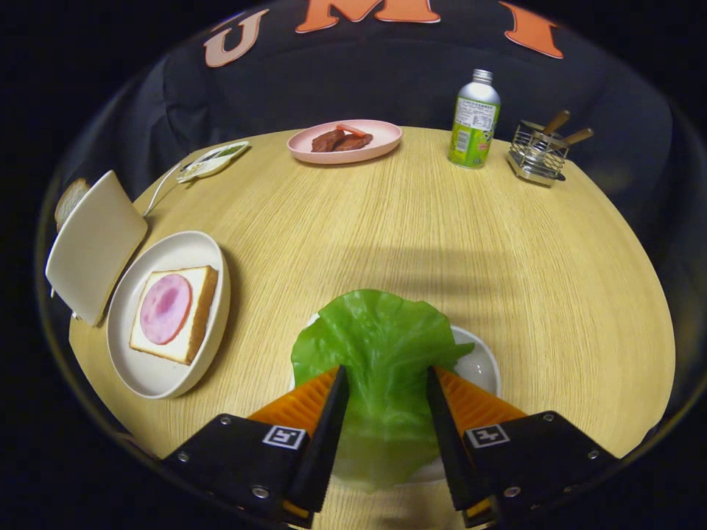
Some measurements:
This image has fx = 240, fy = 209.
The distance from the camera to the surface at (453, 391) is 99 mm.
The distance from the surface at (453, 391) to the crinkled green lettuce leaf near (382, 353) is 51 mm.
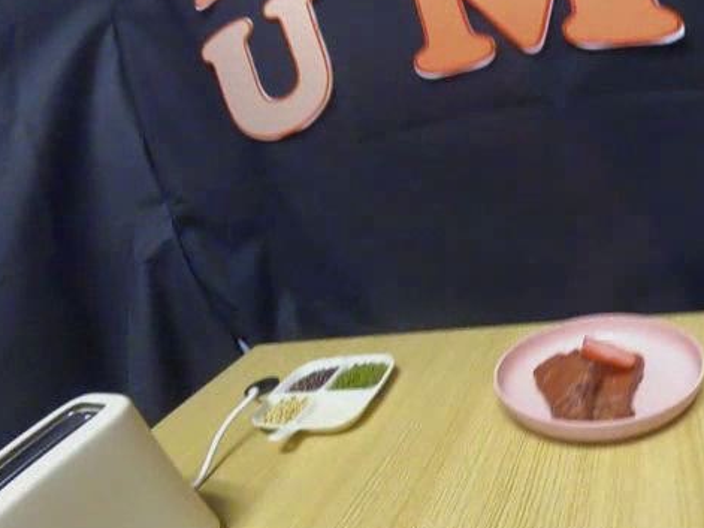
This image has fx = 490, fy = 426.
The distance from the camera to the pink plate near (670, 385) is 334 mm.
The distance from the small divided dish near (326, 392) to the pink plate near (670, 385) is 351 mm.
